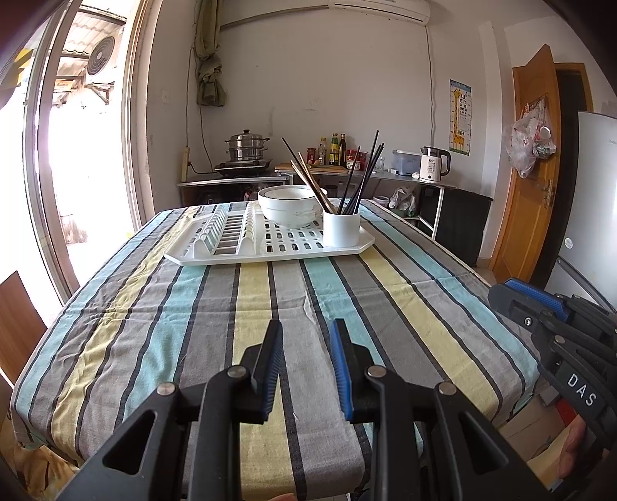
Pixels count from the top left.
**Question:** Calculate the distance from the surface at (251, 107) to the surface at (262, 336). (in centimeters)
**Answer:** 185.4 cm

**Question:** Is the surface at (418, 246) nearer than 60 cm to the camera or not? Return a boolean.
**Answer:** true

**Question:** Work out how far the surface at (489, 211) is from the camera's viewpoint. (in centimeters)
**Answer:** 159.6 cm

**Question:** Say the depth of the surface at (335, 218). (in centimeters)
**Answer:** 39.9 cm

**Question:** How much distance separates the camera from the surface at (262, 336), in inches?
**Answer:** 9.6 in

